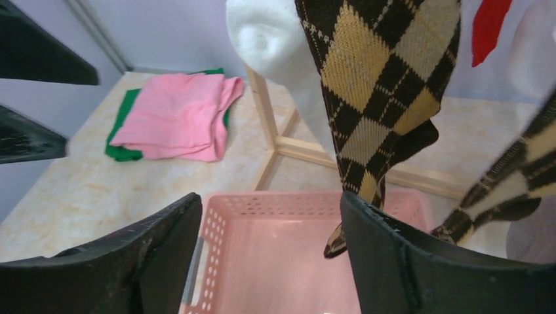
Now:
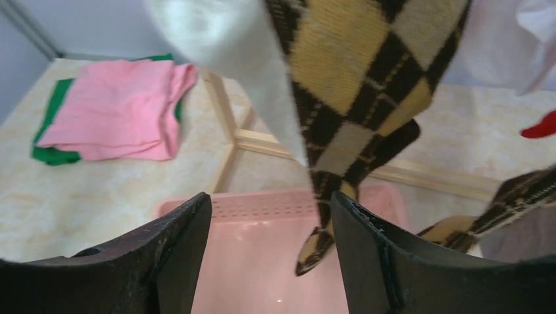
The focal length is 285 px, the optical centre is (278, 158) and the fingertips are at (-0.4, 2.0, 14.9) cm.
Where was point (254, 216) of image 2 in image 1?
[290, 215]
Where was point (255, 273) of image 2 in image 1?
[287, 268]
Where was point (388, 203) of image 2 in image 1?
[416, 210]
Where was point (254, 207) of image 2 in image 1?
[290, 206]
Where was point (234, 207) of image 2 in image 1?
[272, 204]
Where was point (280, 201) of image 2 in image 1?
[314, 202]
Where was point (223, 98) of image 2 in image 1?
[268, 108]
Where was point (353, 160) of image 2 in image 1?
[373, 152]
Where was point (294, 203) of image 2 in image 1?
[327, 204]
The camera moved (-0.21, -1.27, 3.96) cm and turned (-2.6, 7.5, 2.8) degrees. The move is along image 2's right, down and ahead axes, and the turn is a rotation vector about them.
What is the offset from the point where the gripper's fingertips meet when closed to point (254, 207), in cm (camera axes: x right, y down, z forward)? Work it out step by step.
Same point in image 1: (290, 206)
Lens distortion: small
Without the rotation = (290, 206) rotated by (2.6, -7.5, -2.8) degrees = (255, 193)
Shift in y = 193 - 207 = -14 px
Pixels from centre = 193 - 158 = 35 px
Depth = (focal length * move down - pixels from centre * move ahead) / shift = (285 * (-1.27) - 35 * 3.96) / (-14) = (-361.95 - 138.6) / (-14) = -500.55 / (-14) = 35.8 cm
Right of the camera = (x - centre x) * depth / focal length = (254 - 278) * 35.8 / 285 = -3.0 cm
Down from the camera = (y - centre y) * depth / focal length = (207 - 158) * 35.8 / 285 = 6.2 cm
From the fingertips = (right, down, depth) - fingertips = (-3.0, 6.2, 35.8) - (-0.4, 2.0, 14.9) = (-2.6, 4.2, 20.9) cm
Would the fingertips close on that exact spot? no
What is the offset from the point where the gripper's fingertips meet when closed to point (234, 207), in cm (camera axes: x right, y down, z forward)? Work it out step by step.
Same point in image 1: (272, 204)
Lens distortion: small, but the parallax is too slight for a reliable depth
Depth by eye: about 36.6 cm
Right of the camera = (x - centre x) * depth / focal length = (234 - 278) * 36.6 / 285 = -5.7 cm
Down from the camera = (y - centre y) * depth / focal length = (207 - 158) * 36.6 / 285 = 6.3 cm
From the fingertips = (right, down, depth) - fingertips = (-5.7, 6.3, 36.6) - (-0.4, 2.0, 14.9) = (-5.3, 4.3, 21.7) cm
Would the fingertips close on that exact spot? no
